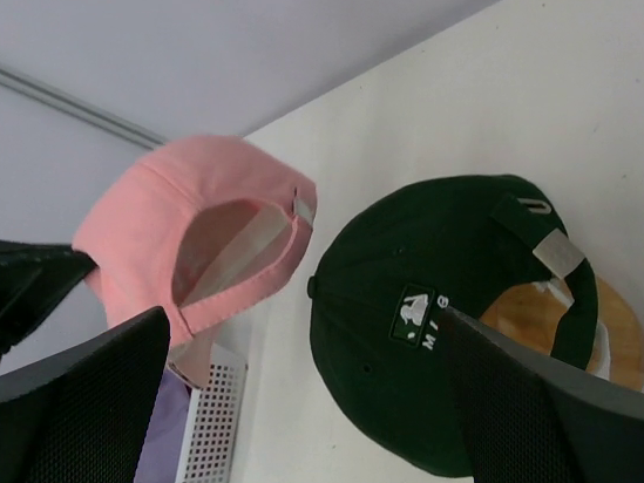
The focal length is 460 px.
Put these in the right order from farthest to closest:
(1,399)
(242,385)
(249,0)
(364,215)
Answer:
(242,385) → (249,0) → (364,215) → (1,399)

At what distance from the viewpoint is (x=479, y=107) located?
0.538 meters

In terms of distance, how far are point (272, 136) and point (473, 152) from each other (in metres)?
0.441

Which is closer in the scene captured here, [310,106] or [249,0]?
[249,0]

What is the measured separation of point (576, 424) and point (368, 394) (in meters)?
0.179

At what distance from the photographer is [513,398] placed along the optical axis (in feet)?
0.315

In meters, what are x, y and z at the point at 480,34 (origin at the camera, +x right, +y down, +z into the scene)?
(0.192, -0.251, 0.570)

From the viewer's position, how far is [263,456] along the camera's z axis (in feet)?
2.057

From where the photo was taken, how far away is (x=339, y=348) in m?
0.255

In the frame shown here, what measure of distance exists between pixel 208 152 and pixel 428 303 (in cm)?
16.5

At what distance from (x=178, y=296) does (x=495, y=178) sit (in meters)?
0.199

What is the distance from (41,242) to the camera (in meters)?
0.836

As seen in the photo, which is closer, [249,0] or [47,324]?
[249,0]

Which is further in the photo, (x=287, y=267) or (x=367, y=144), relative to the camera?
(x=367, y=144)

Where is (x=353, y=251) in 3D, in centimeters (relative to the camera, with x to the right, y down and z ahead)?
(1.8, 0.6, 27.1)

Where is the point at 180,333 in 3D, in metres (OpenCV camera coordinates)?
(-0.083, 0.054, 0.264)

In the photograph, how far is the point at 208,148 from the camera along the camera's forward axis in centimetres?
29.4

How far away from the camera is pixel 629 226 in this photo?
0.387 m

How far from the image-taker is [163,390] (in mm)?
640

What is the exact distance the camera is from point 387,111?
65.1 centimetres

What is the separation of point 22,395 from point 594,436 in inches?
3.62

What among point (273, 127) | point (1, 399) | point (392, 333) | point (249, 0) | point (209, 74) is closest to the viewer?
point (1, 399)

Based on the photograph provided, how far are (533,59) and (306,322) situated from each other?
16.60 inches
